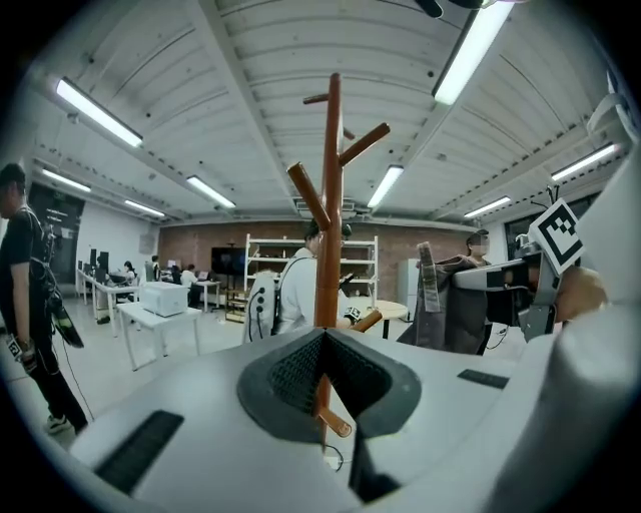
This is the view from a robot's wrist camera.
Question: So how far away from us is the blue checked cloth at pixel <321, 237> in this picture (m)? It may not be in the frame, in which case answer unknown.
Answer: unknown

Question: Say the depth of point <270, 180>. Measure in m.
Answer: 2.61

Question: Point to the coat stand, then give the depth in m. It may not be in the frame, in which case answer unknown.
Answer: <331, 235>, 0.20 meters

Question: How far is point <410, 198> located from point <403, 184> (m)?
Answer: 0.71

